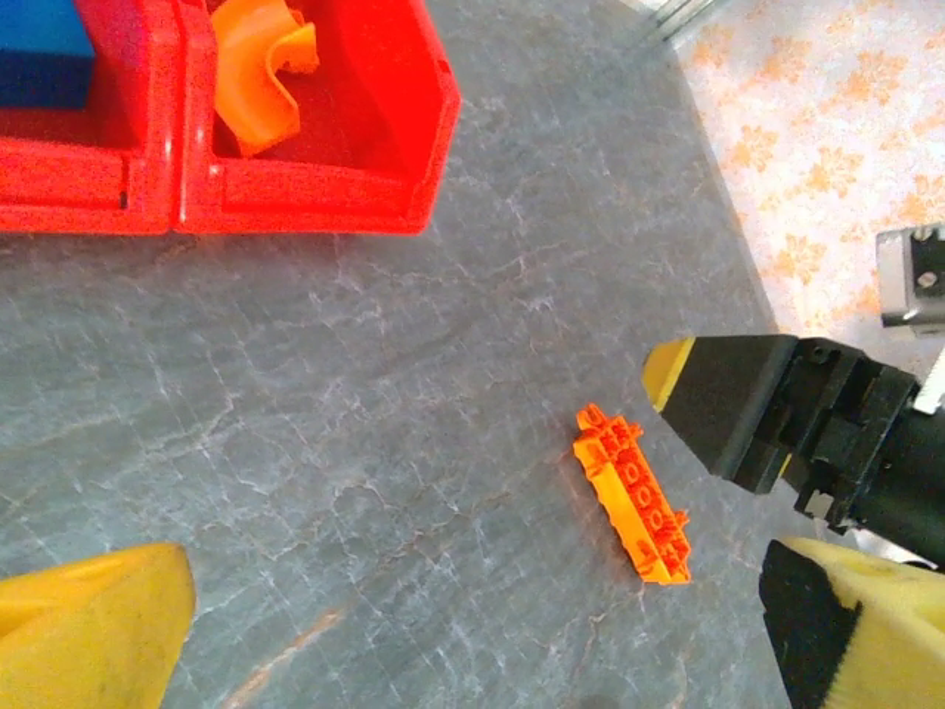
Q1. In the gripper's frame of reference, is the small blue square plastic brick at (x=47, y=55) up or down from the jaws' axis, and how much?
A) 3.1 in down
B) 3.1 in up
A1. B

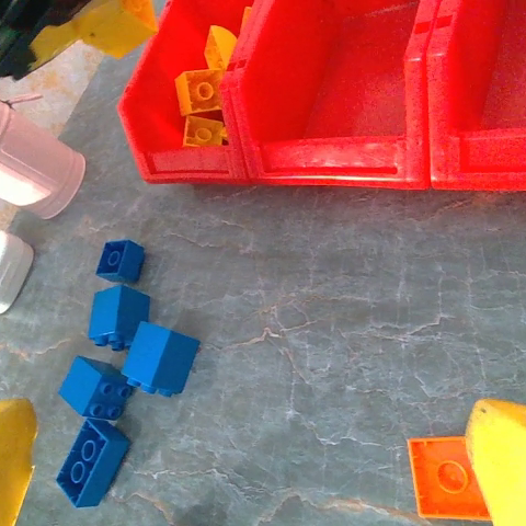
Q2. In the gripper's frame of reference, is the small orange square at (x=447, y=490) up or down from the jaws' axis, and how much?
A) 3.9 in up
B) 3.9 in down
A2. B

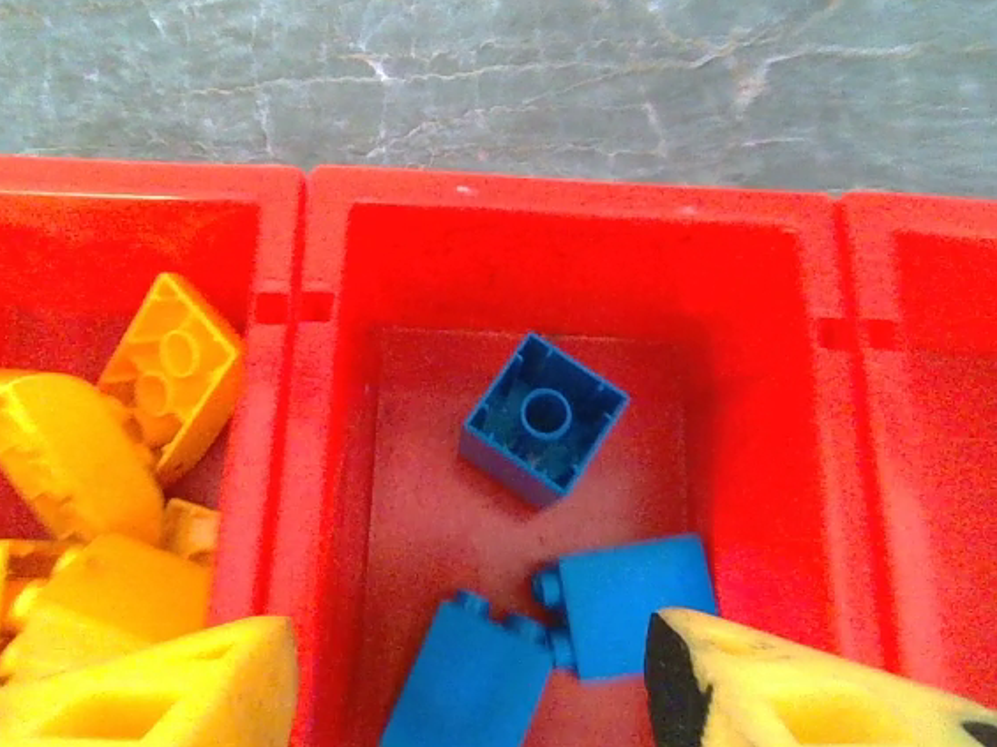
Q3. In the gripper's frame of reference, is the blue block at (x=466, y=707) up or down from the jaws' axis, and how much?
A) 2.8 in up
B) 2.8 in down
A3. B

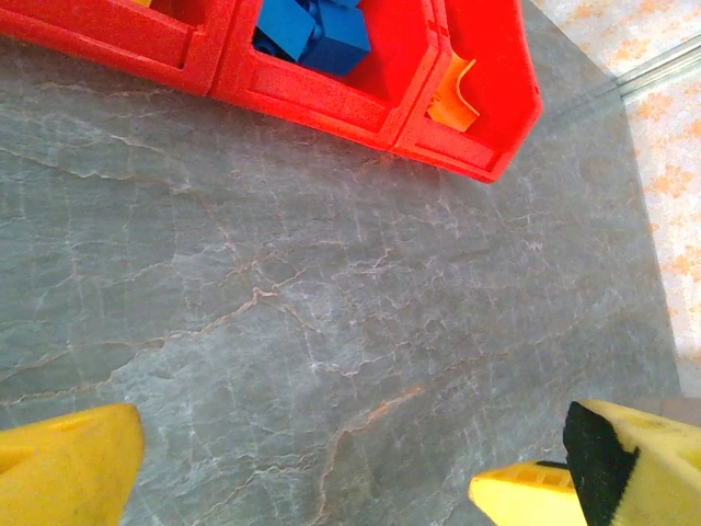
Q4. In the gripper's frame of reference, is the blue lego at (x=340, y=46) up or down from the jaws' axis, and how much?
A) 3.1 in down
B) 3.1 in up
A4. B

